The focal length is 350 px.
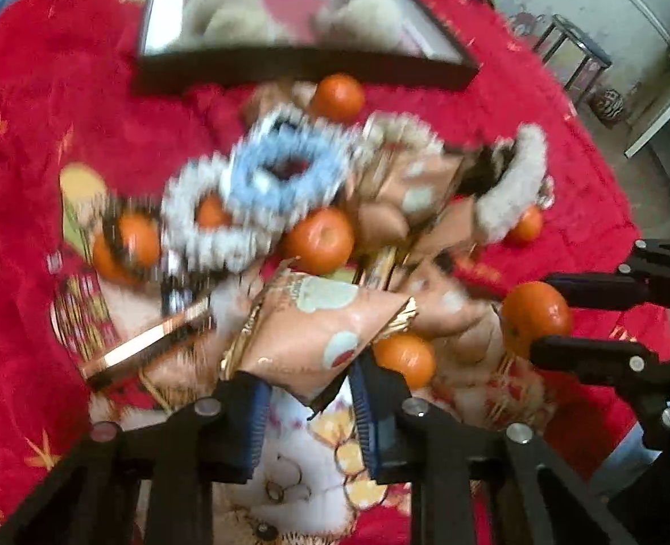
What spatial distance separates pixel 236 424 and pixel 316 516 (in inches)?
4.36

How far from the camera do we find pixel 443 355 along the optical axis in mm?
189

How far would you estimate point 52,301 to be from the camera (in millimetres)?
145

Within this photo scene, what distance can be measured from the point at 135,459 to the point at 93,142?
8.42 inches

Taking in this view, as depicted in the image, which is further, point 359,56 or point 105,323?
point 359,56

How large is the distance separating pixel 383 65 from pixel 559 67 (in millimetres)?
1455

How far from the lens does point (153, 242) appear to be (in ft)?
0.49

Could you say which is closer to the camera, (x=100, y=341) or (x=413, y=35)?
(x=100, y=341)

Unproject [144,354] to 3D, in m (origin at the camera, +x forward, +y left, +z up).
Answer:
(0.145, 0.089, -0.040)

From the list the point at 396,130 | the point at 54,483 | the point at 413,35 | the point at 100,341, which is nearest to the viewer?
the point at 54,483

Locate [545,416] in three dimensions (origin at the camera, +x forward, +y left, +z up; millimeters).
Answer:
(185, -139, -96)

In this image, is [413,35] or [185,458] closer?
[185,458]

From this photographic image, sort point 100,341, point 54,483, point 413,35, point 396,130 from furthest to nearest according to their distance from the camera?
point 413,35, point 396,130, point 100,341, point 54,483

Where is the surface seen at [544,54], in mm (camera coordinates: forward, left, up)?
(1064, -909, 882)

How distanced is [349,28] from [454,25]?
0.25m

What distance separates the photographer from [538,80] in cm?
37.7

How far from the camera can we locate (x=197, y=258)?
152 millimetres

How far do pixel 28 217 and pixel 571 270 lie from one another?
41.4cm

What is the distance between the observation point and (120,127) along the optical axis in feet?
0.63

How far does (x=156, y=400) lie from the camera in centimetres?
14.6

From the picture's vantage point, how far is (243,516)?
5.39 inches

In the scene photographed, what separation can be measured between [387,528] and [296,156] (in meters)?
0.21

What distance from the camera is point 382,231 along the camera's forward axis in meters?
0.18
